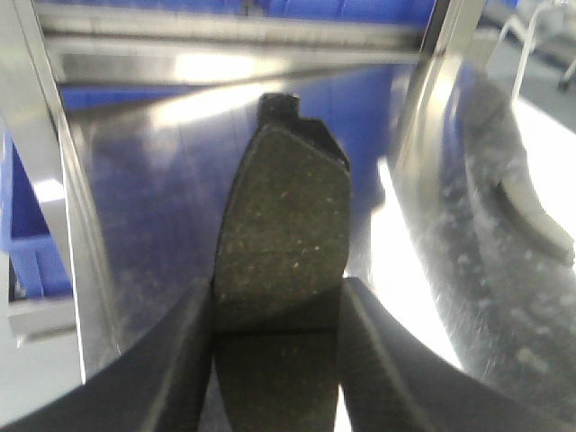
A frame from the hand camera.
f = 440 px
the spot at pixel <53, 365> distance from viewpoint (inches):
42.9
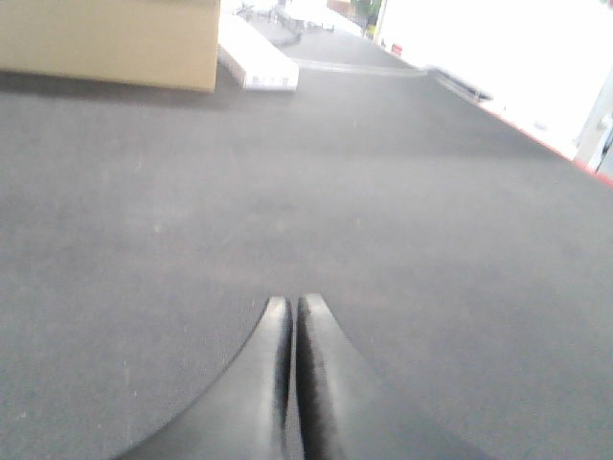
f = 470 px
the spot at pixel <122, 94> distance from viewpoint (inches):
37.9
